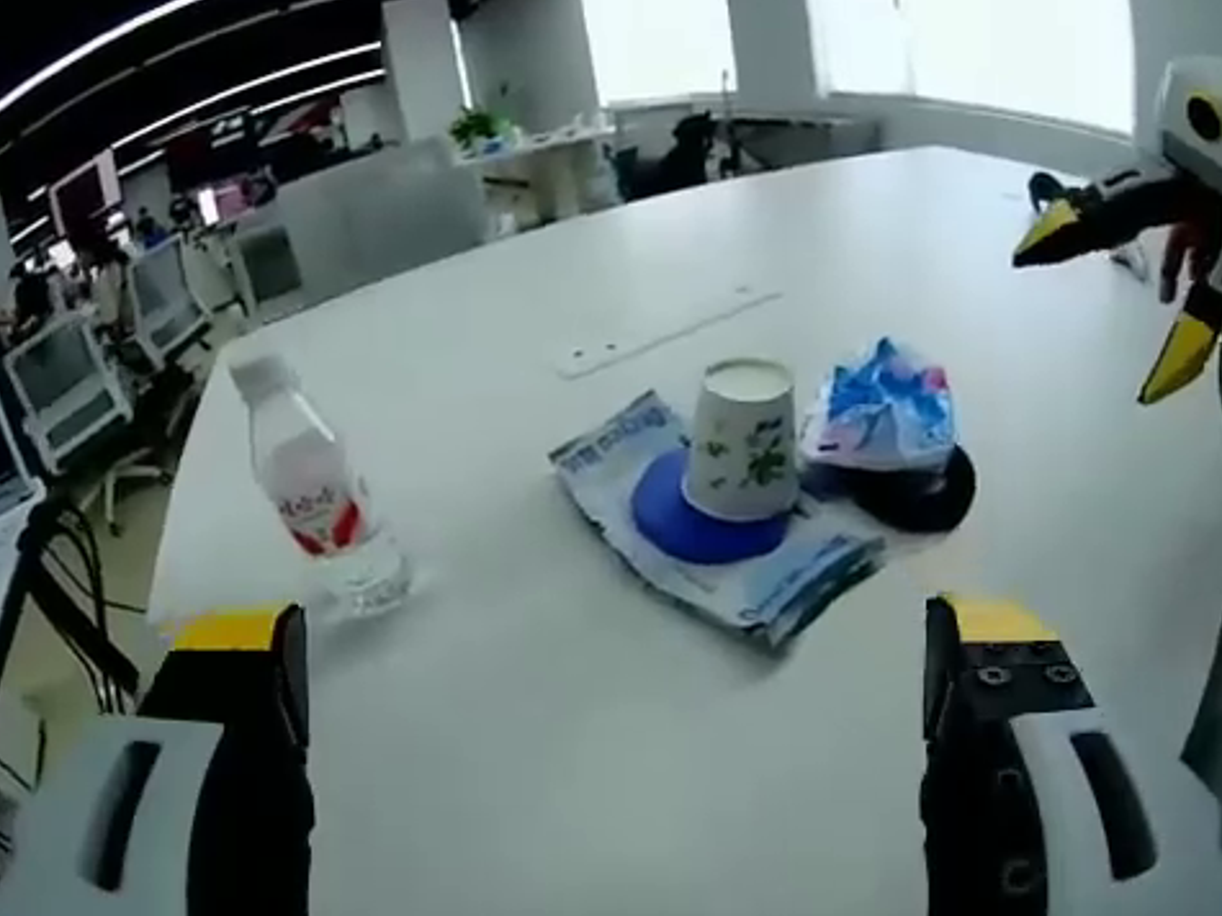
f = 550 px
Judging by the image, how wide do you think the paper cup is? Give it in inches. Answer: 2.3in
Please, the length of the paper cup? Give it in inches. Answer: 3.7in
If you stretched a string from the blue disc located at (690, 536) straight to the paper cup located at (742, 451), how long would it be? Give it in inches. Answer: 2.4in
